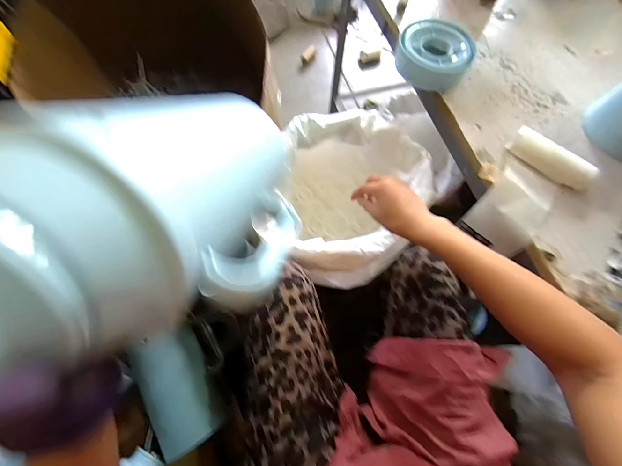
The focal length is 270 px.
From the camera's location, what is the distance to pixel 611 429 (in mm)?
231

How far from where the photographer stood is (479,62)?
581 millimetres

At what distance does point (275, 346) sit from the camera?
0.411m

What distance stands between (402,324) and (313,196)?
337 mm

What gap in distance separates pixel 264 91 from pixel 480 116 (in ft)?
1.498

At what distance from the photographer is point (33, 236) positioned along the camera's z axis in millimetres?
115

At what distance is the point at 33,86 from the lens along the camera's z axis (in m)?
0.723

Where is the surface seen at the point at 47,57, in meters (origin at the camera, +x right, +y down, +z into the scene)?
(-0.725, -0.484, 0.745)

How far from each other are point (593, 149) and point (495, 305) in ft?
1.369

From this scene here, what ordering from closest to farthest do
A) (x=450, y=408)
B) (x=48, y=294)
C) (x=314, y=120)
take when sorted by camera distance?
(x=48, y=294) → (x=450, y=408) → (x=314, y=120)

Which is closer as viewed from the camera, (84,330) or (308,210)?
(84,330)

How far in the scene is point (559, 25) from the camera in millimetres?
647

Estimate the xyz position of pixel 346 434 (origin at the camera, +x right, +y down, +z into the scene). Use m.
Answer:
(0.058, 0.324, 0.436)

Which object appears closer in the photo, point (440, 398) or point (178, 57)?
point (440, 398)

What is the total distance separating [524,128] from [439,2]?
1.444 feet

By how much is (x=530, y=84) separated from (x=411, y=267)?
485 mm

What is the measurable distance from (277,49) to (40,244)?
158.7cm

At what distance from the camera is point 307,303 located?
44.3cm

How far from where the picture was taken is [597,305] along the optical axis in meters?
0.386

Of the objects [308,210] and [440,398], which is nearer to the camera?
[440,398]

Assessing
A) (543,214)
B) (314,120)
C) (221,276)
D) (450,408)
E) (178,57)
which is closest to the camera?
(221,276)

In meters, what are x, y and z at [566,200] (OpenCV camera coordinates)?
(0.451, -0.057, 0.477)

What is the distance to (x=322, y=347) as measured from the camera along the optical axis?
454 mm
